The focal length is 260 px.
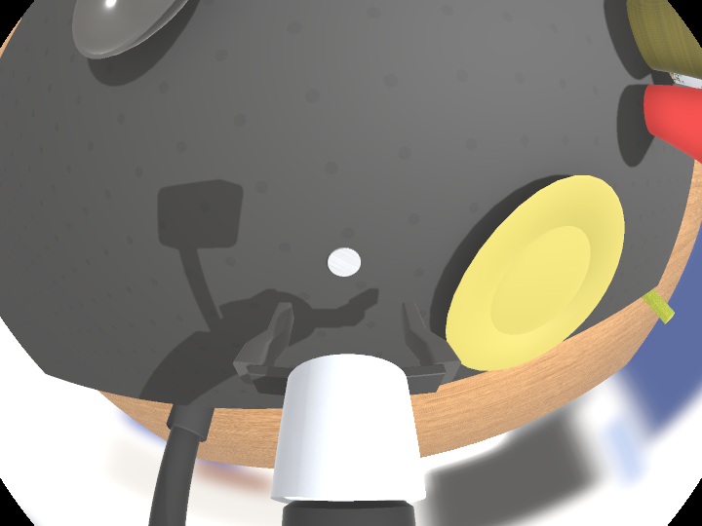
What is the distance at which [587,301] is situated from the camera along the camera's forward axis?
0.21 metres

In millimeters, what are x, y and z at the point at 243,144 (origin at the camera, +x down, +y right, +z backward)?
(-70, -64, -131)

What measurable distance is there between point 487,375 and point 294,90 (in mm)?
2196

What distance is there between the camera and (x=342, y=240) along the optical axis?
0.17 meters

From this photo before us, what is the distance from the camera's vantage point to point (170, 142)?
12.3cm

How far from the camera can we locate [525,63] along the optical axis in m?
0.10

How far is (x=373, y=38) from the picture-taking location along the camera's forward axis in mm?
101

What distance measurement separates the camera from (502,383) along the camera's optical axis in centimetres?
184.1

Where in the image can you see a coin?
[344,261]

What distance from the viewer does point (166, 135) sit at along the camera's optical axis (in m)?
0.12

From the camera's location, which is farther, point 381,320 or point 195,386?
point 195,386

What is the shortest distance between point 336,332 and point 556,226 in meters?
0.21

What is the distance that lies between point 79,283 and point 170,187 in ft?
0.70

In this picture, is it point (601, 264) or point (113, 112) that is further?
point (601, 264)

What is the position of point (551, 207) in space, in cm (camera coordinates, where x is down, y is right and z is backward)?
(-4.1, 14.9, -14.7)

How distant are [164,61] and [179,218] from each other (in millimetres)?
111

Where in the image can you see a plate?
(537, 275)

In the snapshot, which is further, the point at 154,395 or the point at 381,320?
the point at 154,395

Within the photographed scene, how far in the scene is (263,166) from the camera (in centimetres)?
13.9
